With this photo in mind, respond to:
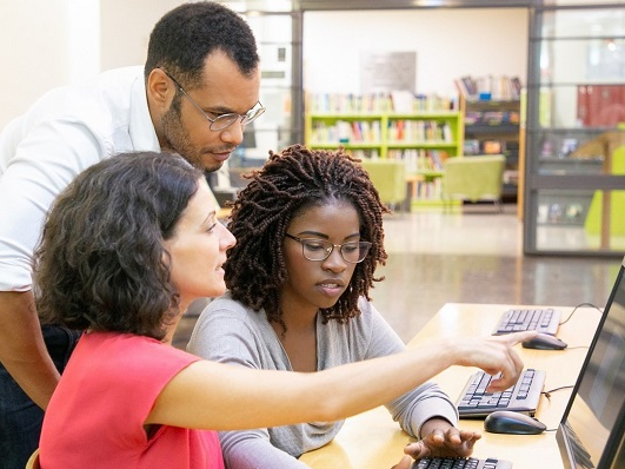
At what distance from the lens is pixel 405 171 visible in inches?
574

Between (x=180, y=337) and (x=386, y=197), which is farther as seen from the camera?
(x=386, y=197)

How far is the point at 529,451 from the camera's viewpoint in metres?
1.99

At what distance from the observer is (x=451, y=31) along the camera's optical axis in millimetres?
14825

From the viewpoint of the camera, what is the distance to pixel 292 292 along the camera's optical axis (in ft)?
6.70

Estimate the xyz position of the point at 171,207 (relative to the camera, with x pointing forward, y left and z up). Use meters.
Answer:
(1.40, 0.19, 0.04)

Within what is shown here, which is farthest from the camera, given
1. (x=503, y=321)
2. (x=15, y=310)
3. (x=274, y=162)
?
(x=503, y=321)

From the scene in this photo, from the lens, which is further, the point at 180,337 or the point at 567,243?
the point at 567,243

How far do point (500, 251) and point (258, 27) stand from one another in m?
3.22

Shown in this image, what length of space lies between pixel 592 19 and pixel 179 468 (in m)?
8.73

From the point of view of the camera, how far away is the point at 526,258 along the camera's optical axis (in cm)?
973

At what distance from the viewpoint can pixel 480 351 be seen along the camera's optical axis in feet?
4.44

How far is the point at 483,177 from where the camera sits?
14088 mm

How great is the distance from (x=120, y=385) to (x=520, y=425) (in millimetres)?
1077

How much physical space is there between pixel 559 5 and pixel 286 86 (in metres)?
2.69

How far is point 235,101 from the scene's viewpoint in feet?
6.35

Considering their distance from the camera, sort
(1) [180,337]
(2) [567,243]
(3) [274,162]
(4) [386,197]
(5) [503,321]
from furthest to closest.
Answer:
(4) [386,197] > (2) [567,243] > (1) [180,337] > (5) [503,321] > (3) [274,162]

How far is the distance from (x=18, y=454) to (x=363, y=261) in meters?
0.77

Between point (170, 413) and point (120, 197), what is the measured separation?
298 millimetres

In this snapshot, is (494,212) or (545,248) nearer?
(545,248)

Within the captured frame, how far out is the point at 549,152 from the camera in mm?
9562

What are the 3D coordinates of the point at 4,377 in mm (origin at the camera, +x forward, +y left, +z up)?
(1964, 577, -268)

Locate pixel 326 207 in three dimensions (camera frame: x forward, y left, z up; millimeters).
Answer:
(2046, -27, 51)
